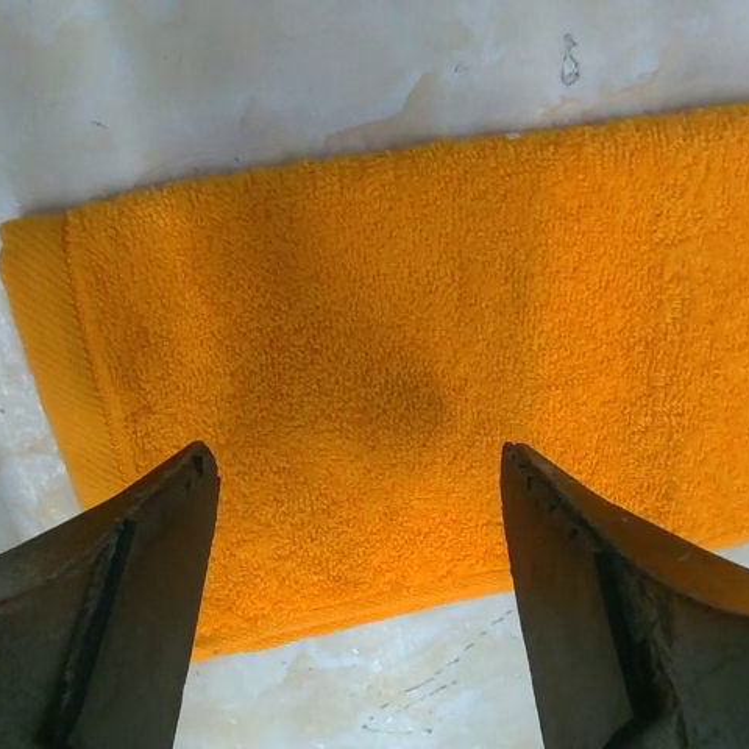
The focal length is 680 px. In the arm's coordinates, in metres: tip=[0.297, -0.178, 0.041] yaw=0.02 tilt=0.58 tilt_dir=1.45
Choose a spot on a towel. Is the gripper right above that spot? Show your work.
Towel: pixel (684, 297)
Going straight down, the gripper lands at: (349, 423)
Offset right in the image ≈ 0.085 m
Offset up in the image ≈ 0.031 m
Image right, in the arm's axes = (cos(yaw), sin(yaw)) = (cos(0.02), sin(0.02)) = (1.000, 0.020)
Image up, in the arm's axes = (-sin(yaw), cos(yaw)) = (-0.020, 1.000)
Move = offset right · image right + offset up · image up = 0.085 · (1.000, 0.020) + 0.031 · (-0.020, 1.000) = (0.084, 0.033) m
Goal = tip + move = (0.297, -0.178) + (0.084, 0.033) = (0.381, -0.145) m
Length of the move = √(0.084² + 0.033²) = 0.090 m
Lined up (within 0.02 m)? 0.090 ≥ 0.02, so no
